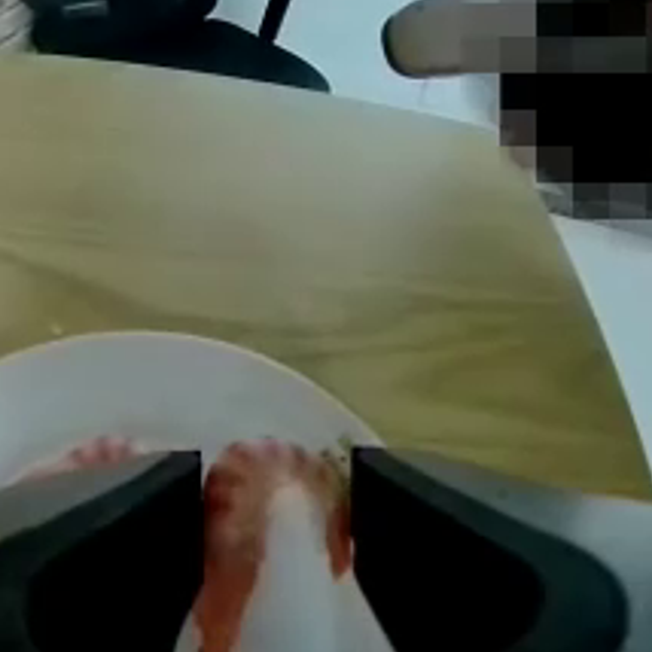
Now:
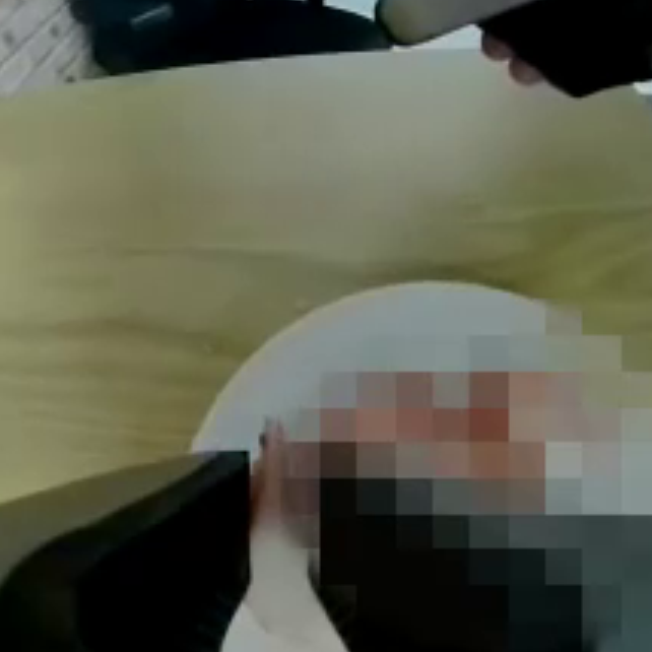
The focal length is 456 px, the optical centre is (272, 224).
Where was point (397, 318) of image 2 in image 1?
[147, 371]
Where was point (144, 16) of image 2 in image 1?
[78, 6]
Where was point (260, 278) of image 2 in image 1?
[31, 293]
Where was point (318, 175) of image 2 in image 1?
[141, 195]
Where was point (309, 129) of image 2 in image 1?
[155, 146]
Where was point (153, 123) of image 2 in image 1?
[7, 107]
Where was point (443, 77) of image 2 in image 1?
[321, 124]
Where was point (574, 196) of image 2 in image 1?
[416, 275]
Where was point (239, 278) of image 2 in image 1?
[9, 288]
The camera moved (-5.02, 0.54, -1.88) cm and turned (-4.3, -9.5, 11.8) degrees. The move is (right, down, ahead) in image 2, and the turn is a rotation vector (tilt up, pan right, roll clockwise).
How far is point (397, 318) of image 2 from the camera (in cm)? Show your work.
Same point in image 1: (147, 371)
Lens distortion: too large to triangulate
Estimated depth ~ 15.6 cm
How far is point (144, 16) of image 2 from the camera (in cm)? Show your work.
Same point in image 1: (78, 6)
Lens distortion: too large to triangulate
Estimated depth ~ 61.3 cm
